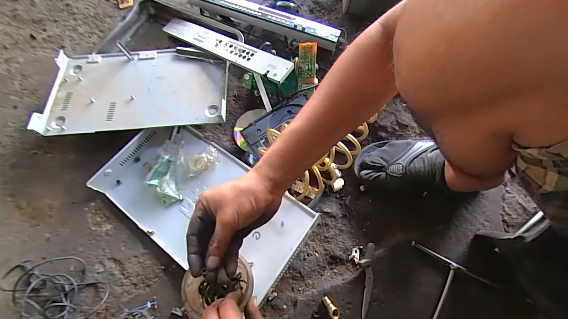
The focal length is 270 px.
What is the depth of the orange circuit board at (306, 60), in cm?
65.0
